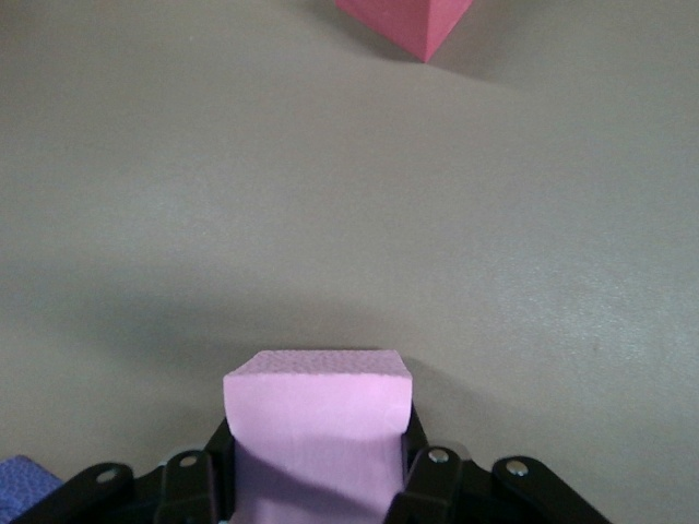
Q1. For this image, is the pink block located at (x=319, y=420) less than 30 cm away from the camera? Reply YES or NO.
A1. YES

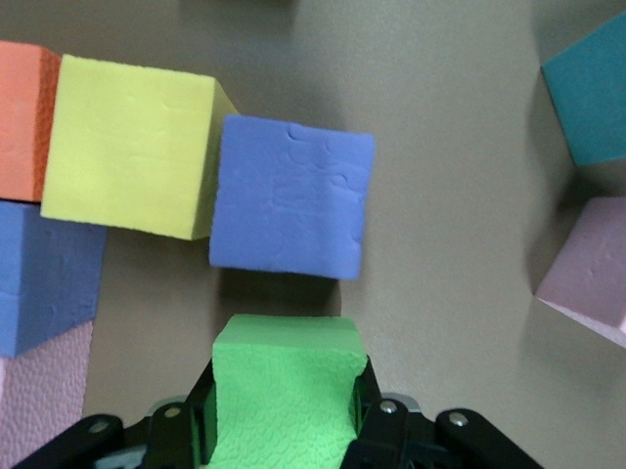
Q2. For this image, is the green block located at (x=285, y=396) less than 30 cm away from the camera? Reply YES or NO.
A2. YES

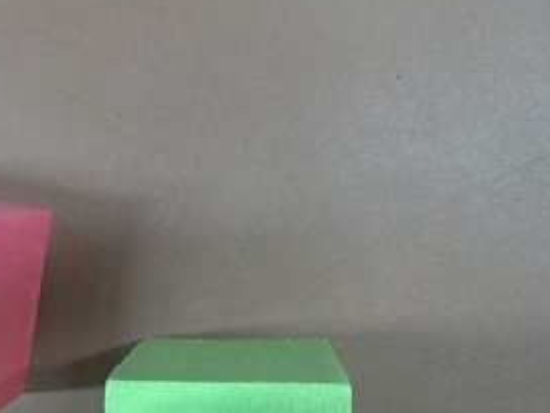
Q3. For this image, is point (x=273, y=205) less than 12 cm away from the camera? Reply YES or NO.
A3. NO

